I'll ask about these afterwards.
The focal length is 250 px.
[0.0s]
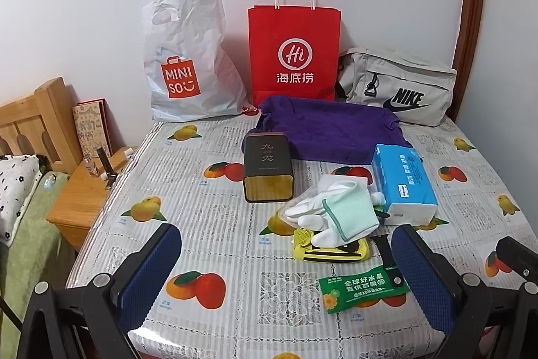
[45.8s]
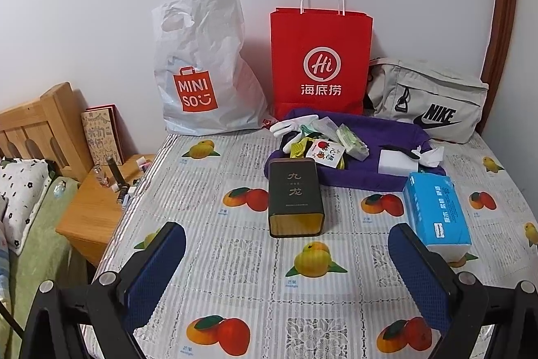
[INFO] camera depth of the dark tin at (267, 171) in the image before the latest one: 39 cm
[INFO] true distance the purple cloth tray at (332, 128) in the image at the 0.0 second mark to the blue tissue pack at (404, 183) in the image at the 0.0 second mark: 27 cm
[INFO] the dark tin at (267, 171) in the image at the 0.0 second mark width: 8 cm
